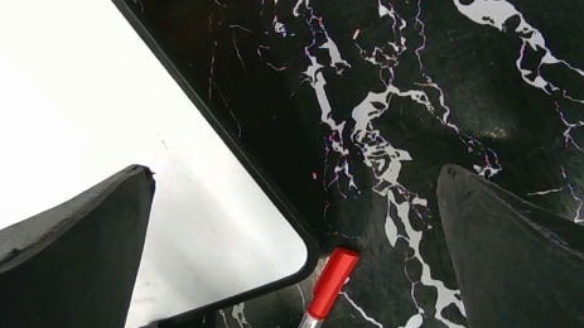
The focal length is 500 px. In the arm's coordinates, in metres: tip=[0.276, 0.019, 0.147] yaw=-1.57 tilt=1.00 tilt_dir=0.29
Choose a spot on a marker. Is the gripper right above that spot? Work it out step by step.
Marker: at (343, 260)
Where the gripper would land: (401, 165)
Error right in the picture ~ -0.031 m
Error up in the picture ~ -0.052 m
Picture right, in the arm's axes = (cos(yaw), sin(yaw)) = (cos(-1.57), sin(-1.57)) = (0.001, -1.000)
Picture up, in the arm's axes = (-sin(yaw), cos(yaw)) = (1.000, 0.001)
Move = error right * picture right + error up * picture up = -0.031 * (0.001, -1.000) + (-0.052) * (1.000, 0.001) = (-0.052, 0.031) m
Goal = tip + move = (0.276, 0.019) + (-0.052, 0.031) = (0.224, 0.050) m
Distance to move = sqrt((-0.052)**2 + 0.031**2) = 0.061 m
Lined up (within 0.02 m)? 0.061 >= 0.02, so no
